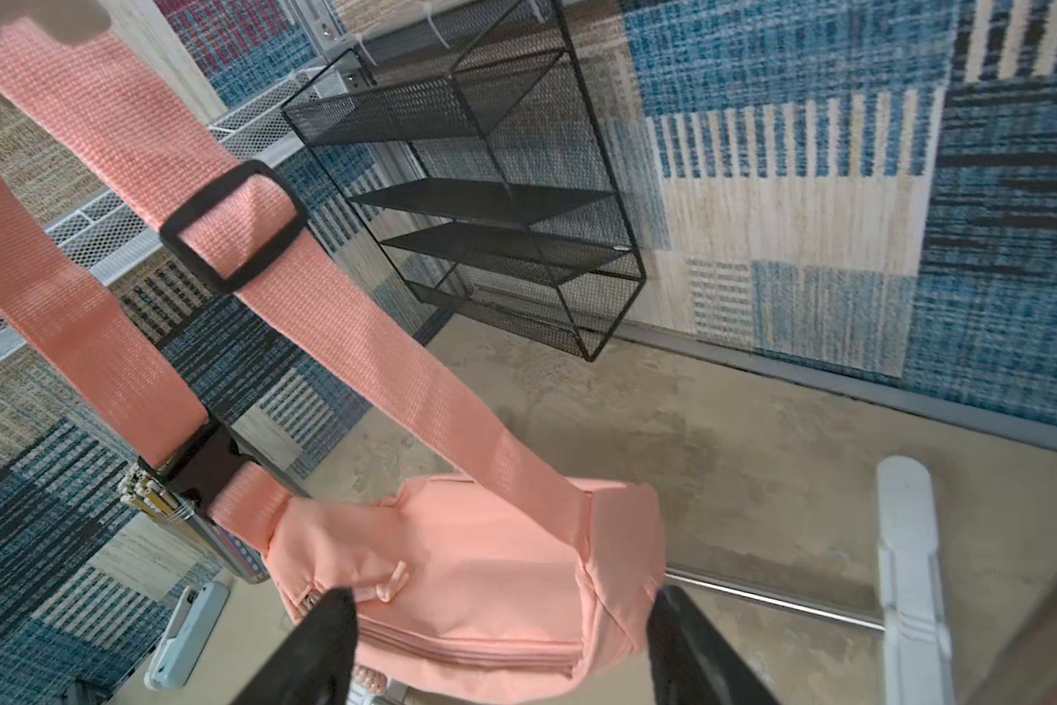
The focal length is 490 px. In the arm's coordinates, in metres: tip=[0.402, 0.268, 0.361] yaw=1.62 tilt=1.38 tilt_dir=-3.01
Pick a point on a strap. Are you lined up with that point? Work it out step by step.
Strap: at (86, 90)
Spot straight below the gripper: below the image
Offset right in the image: about -0.095 m
Offset up in the image: about 0.116 m
Image right, in the arm's axes = (cos(yaw), sin(yaw)) = (cos(1.62), sin(1.62)) = (-0.049, 0.999)
Image up, in the arm's axes = (-sin(yaw), cos(yaw)) = (-0.999, -0.049)
Move = offset right * image right + offset up * image up = -0.095 * (-0.049, 0.999) + 0.116 * (-0.999, -0.049) = (-0.111, -0.101) m
Goal = tip + move = (0.402, 0.268) + (-0.111, -0.101) = (0.291, 0.167) m
Length of the move = sqrt((-0.111)^2 + (-0.101)^2) = 0.150 m
Lined up (within 0.02 m)? 0.150 >= 0.02, so no
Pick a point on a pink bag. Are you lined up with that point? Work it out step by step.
Pink bag: at (504, 568)
Spot straight below the gripper: below the image
Offset right in the image: about -0.086 m
Offset up in the image: about 0.126 m
Image right, in the arm's axes = (cos(yaw), sin(yaw)) = (cos(1.62), sin(1.62)) = (-0.049, 0.999)
Image up, in the arm's axes = (-sin(yaw), cos(yaw)) = (-0.999, -0.049)
Move = offset right * image right + offset up * image up = -0.086 * (-0.049, 0.999) + 0.126 * (-0.999, -0.049) = (-0.122, -0.092) m
Goal = tip + move = (0.402, 0.268) + (-0.122, -0.092) = (0.280, 0.176) m
Length of the move = sqrt((-0.122)^2 + (-0.092)^2) = 0.153 m
Lined up (within 0.02 m)? 0.153 >= 0.02, so no
